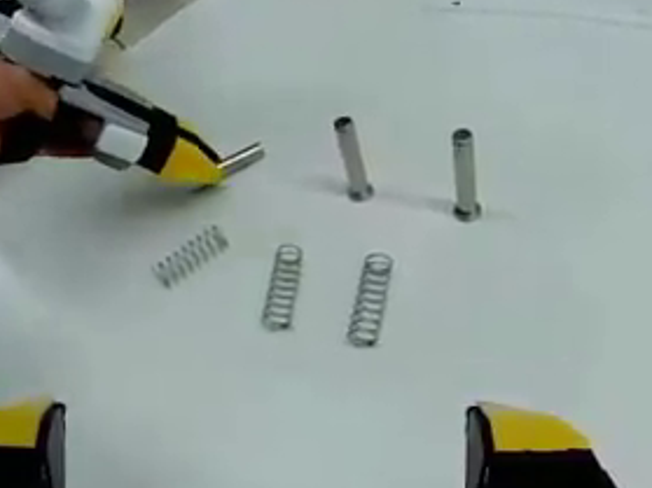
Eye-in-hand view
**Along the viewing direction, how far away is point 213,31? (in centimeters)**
63.2 cm

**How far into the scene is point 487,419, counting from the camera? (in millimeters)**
86 mm

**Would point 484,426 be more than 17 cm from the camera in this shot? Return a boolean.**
false

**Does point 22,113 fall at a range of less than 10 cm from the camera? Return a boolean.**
false

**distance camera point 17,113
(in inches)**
10.5 in

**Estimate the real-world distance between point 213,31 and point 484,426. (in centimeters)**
66.5 cm

